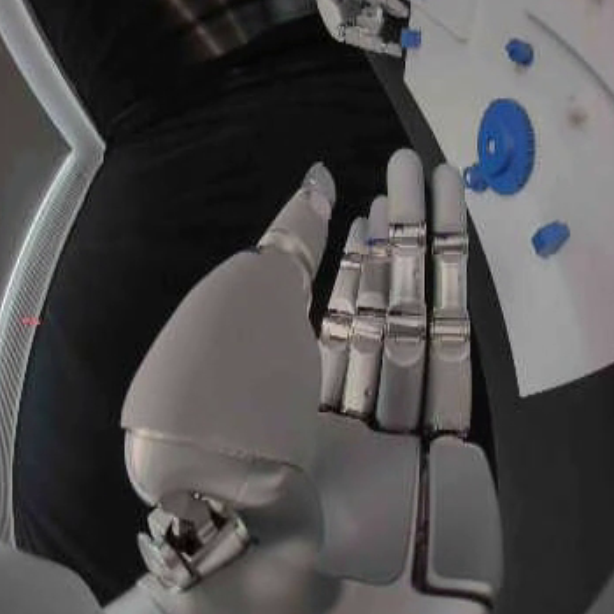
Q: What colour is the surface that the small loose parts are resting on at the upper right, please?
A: The surface is white.
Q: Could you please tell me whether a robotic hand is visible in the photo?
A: Yes, it is.
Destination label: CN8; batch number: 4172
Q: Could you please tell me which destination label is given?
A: CN8
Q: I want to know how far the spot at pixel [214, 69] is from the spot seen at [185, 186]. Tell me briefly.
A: Somewhere around 0.68m.
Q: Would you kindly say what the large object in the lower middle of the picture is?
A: A robotic hand
